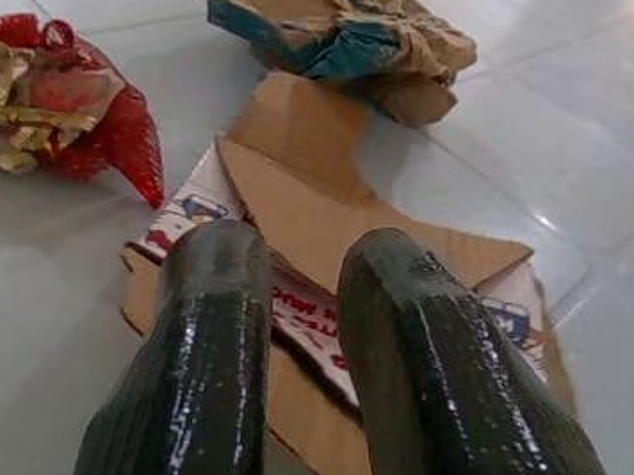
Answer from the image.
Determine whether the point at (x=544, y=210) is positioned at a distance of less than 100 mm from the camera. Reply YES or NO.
NO

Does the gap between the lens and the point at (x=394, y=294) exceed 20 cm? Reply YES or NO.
NO

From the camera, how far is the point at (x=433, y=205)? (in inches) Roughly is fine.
10 in

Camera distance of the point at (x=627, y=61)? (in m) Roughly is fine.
0.47 m

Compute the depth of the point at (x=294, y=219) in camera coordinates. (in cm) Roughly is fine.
21 cm

